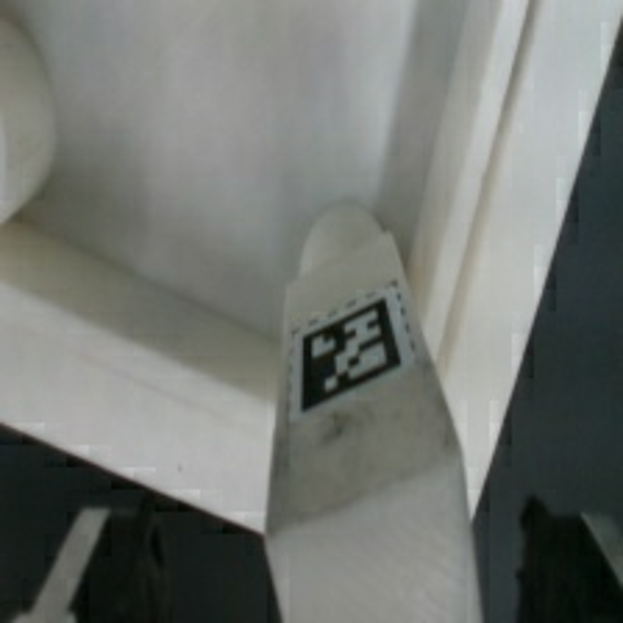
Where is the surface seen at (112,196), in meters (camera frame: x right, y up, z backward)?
(-0.066, 0.020, -0.143)

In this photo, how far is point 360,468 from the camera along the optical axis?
68 millimetres

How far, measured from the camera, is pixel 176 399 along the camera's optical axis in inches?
5.16

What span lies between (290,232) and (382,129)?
35 mm

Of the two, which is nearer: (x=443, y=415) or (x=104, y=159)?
(x=443, y=415)

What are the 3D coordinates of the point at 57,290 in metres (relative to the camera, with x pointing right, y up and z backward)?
(-0.076, 0.003, -0.130)

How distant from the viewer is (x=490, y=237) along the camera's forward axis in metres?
0.12

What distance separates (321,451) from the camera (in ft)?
0.24

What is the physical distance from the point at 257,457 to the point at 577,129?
10.2 cm

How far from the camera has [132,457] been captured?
13.4cm

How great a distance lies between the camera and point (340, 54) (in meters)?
0.14

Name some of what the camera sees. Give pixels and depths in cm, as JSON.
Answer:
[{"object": "leg", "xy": [357, 390], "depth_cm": 8.1}]

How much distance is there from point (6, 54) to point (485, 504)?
0.596ft

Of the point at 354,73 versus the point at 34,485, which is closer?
the point at 354,73

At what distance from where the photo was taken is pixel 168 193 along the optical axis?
14.4 centimetres

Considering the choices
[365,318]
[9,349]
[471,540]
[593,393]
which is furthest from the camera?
[593,393]

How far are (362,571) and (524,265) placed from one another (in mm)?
81

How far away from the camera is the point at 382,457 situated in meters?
0.07
